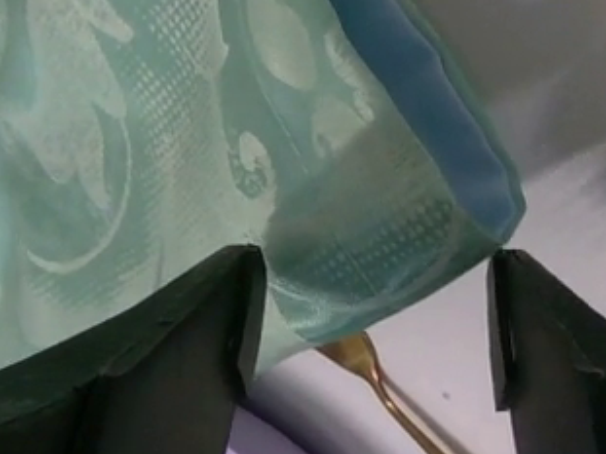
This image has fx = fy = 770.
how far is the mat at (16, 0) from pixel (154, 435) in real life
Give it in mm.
Somewhere around 173 millimetres.
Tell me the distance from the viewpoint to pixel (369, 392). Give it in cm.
24 centimetres.
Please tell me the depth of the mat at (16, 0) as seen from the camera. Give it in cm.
Depth: 23 centimetres.
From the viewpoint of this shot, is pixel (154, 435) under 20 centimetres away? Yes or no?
yes
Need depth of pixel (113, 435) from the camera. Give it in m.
Approximately 0.09 metres.
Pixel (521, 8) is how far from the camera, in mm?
Its depth is about 142 millimetres.
